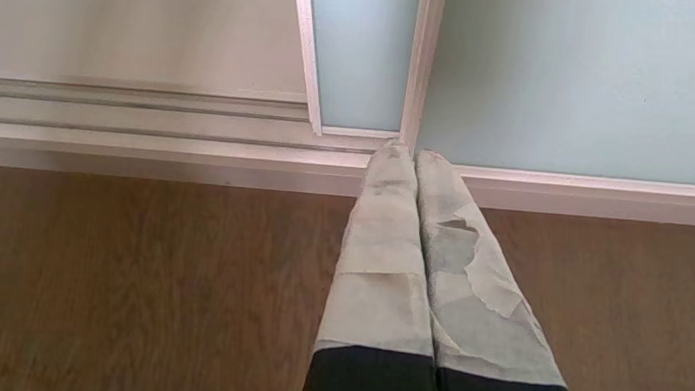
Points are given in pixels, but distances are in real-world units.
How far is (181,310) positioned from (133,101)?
0.295 m

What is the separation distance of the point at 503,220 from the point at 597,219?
0.141 metres

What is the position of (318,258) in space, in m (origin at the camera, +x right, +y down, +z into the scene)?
(-0.038, 0.085, 0.767)

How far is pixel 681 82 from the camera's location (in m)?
0.530

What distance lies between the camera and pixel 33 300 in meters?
0.736

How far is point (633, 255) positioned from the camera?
0.785 meters

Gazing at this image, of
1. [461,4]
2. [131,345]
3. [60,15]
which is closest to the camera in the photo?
[461,4]

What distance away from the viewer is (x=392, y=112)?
68.7cm

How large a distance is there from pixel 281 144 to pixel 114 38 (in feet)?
1.006

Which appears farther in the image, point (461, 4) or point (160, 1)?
point (160, 1)

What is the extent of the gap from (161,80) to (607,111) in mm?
583

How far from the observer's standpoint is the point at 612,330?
0.739m

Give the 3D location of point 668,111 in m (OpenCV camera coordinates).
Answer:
(0.337, -0.088, 0.576)

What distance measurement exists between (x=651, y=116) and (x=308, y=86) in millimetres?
378

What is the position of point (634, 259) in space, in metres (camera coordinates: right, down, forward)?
(0.409, 0.091, 0.783)

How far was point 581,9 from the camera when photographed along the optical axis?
0.459 m

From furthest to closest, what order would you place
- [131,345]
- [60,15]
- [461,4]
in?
[60,15] → [131,345] → [461,4]

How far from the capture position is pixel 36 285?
745 millimetres

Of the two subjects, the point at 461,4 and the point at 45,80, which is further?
the point at 45,80

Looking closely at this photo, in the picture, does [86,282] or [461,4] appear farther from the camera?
[86,282]

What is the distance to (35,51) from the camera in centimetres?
81.5

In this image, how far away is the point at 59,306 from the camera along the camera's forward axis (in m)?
0.733

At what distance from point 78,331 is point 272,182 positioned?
1.032ft
